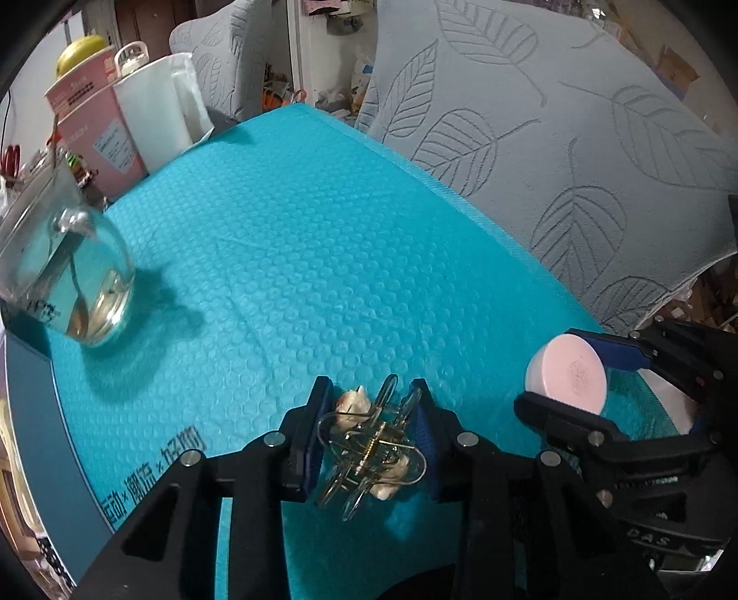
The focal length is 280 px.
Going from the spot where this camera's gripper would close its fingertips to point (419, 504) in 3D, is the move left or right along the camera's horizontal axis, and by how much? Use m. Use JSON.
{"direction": "right", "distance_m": 0.024}

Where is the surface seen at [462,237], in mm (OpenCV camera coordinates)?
(61, -48, 170)

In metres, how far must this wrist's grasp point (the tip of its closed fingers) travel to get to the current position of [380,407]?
0.025

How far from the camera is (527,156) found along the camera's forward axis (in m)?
0.195

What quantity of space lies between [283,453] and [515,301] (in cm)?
14.4

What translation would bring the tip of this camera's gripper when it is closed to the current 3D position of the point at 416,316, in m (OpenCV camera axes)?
(0.025, -0.033, 0.015)

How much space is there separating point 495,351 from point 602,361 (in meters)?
0.068

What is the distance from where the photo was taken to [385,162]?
19.9 centimetres

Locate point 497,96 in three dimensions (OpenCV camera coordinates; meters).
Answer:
(0.122, -0.203, 0.188)

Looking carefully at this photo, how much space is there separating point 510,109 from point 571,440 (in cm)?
26.4

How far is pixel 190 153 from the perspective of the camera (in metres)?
0.203

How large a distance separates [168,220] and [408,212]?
183 millimetres

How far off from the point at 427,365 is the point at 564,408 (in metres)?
0.069

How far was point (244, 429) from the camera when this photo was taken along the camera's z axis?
4.55 inches

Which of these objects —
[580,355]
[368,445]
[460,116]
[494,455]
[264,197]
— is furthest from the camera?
[460,116]

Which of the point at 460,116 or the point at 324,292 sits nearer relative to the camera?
the point at 324,292

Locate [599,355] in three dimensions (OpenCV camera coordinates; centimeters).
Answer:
(13.0, 2.4, 11.8)

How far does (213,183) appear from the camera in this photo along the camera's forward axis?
188 millimetres

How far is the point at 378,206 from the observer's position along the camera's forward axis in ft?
0.587

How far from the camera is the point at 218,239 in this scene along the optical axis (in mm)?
165

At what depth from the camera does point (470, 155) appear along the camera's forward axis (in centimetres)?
23.3

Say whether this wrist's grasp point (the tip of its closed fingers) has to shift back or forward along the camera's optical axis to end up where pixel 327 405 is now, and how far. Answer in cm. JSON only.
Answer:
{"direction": "back", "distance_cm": 2.6}

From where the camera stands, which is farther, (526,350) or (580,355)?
(526,350)

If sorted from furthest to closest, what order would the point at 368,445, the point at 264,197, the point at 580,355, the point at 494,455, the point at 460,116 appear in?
1. the point at 460,116
2. the point at 264,197
3. the point at 580,355
4. the point at 368,445
5. the point at 494,455

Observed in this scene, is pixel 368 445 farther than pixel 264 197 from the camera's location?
No

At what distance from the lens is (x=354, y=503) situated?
8.8 centimetres

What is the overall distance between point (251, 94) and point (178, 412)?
0.440m
